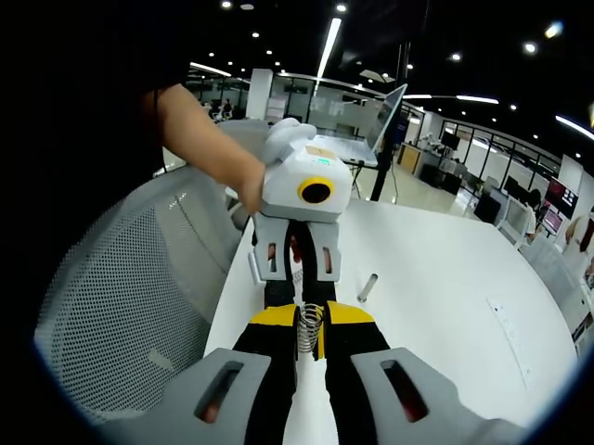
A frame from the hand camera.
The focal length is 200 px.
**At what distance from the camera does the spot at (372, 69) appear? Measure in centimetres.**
Roughly 397.0 cm.

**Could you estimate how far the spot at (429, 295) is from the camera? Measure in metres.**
Roughly 0.311 m.

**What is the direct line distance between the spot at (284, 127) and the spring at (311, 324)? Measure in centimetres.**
Roughly 15.4 cm.

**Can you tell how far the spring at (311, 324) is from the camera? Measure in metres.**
Roughly 0.118 m.

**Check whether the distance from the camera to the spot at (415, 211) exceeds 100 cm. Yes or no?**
No.

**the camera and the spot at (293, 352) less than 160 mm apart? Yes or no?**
Yes.

